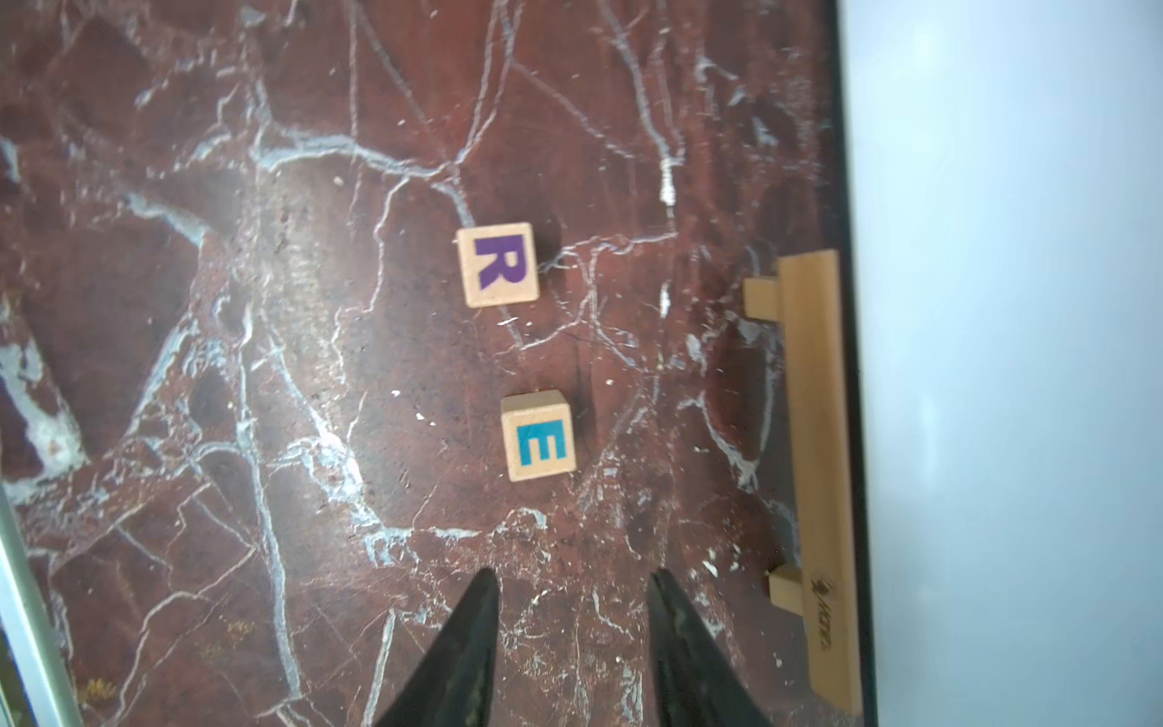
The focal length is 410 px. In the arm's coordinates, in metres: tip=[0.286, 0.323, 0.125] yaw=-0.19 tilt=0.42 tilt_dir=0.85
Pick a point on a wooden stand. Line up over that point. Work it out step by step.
Wooden stand: at (819, 471)
Spot straight below the gripper: (531, 461)
Gap right in the image ≈ 0.117 m
Gap up in the image ≈ -0.001 m
Image right, in the arm's axes = (cos(yaw), sin(yaw)) = (cos(-0.19), sin(-0.19)) = (0.982, -0.189)
Image up, in the arm's axes = (-sin(yaw), cos(yaw)) = (0.189, 0.982)
Move = gap right × image right + gap up × image up = 0.117 × (0.982, -0.189) + (-0.001) × (0.189, 0.982) = (0.115, -0.023) m
Target = tip + move = (0.286, 0.323) + (0.115, -0.023) = (0.401, 0.300) m
Distance to move = √(0.115² + (-0.023)²) = 0.117 m
Lined up to begin with (within 0.02 m)? 0.117 ≥ 0.02, so no
